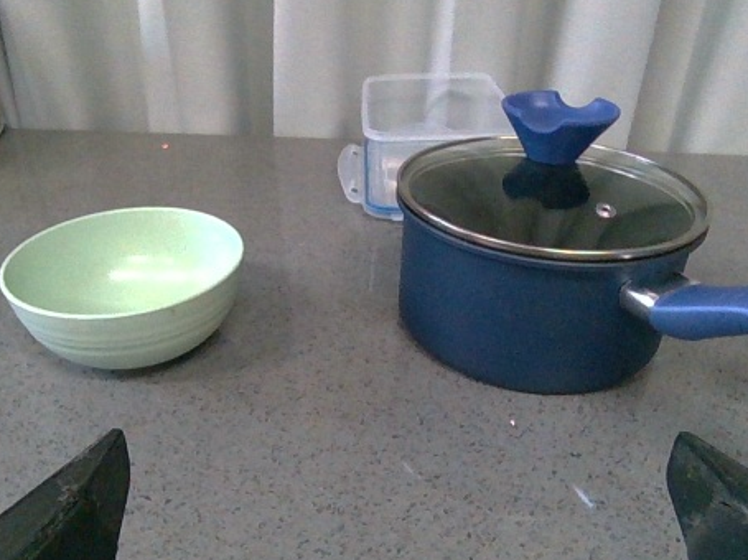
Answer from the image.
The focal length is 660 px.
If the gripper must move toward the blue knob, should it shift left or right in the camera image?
Right
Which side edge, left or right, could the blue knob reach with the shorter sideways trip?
Right
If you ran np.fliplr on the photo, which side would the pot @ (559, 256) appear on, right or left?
Left
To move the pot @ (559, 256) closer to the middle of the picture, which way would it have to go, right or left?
Left
